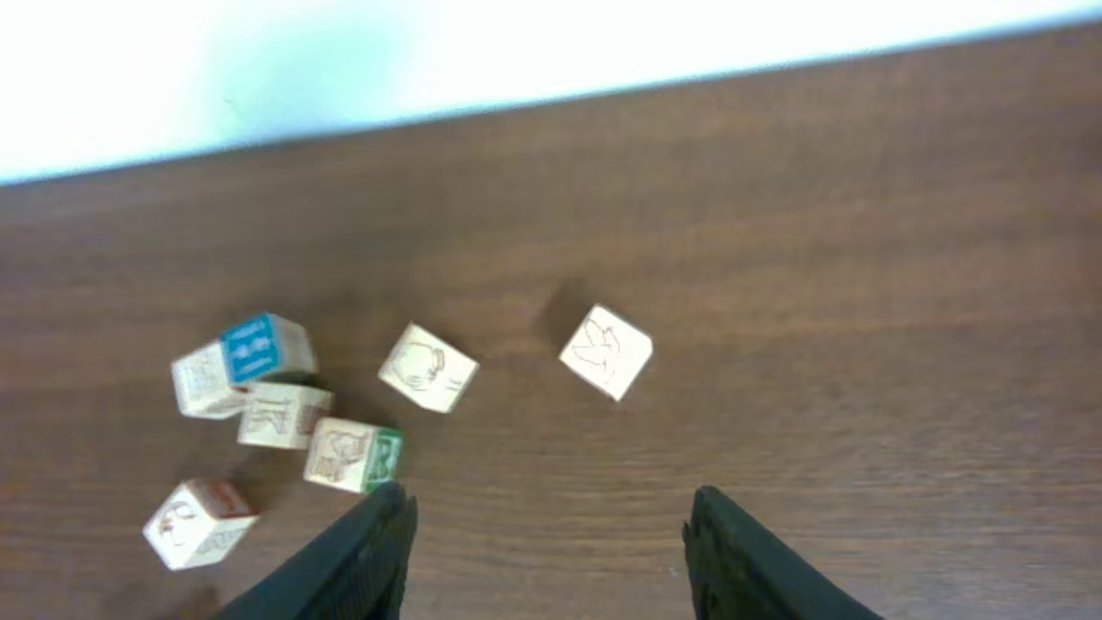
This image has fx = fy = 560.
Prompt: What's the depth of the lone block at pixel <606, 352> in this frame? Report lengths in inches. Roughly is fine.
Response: 10 in

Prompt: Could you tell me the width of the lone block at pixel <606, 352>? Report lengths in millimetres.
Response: 34 mm

